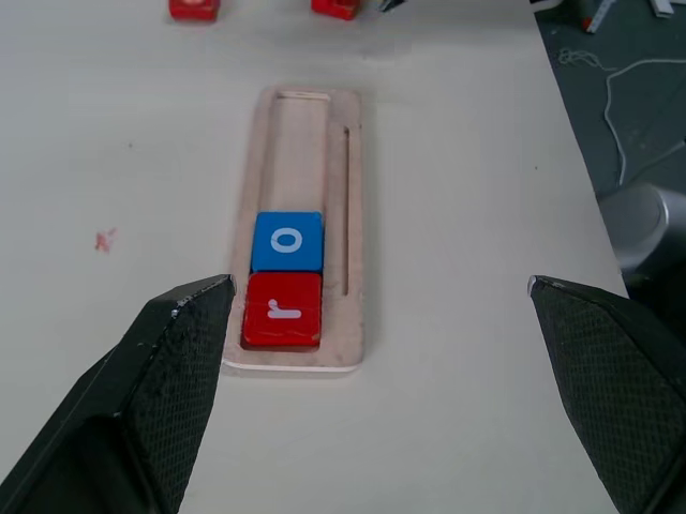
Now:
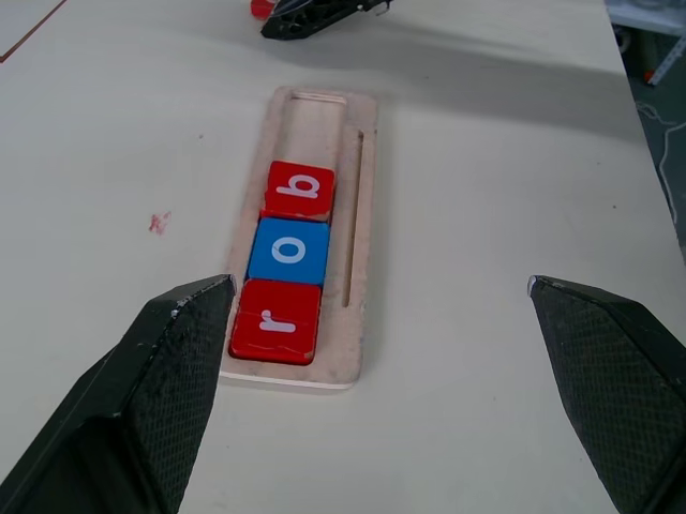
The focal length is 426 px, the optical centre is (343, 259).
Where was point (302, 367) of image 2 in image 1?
[310, 353]
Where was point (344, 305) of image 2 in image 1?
[344, 294]
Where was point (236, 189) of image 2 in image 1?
[232, 190]
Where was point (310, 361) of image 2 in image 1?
[317, 344]
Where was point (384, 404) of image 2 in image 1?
[386, 381]
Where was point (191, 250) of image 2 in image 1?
[195, 251]
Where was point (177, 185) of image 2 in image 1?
[175, 191]
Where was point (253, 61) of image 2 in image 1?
[236, 64]
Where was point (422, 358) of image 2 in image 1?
[418, 337]
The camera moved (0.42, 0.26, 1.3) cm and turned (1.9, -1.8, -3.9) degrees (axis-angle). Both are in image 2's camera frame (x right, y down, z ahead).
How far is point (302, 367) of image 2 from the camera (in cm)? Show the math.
Same point in image 1: (310, 353)
Lens distortion: small
Corrected for the turn = (310, 353) rotated by (-1.9, 1.8, 3.9) degrees = (316, 366)
Shift in x = 316 − 302 = 14 px
Pixels from centre = 316 − 343 = -27 px
Depth = (focal length × move right − pixels from centre × move ahead) / shift = (426 × 0.42 − (-27) × 1.3) / 14 = (178.92 − (-35.1)) / 14 = 214.02 / 14 = 15.3 cm
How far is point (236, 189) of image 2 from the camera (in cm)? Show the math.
Same point in image 1: (232, 190)
Lens distortion: small
Corrected for the turn = (232, 190) rotated by (-1.9, 1.8, 3.9) degrees = (251, 198)
Shift in x = 251 − 236 = 15 px
Pixels from centre = 251 − 343 = -92 px
Depth = (focal length × move right − pixels from centre × move ahead) / shift = (426 × 0.42 − (-92) × 1.3) / 15 = (178.92 − (-119.6)) / 15 = 298.52 / 15 = 19.9 cm
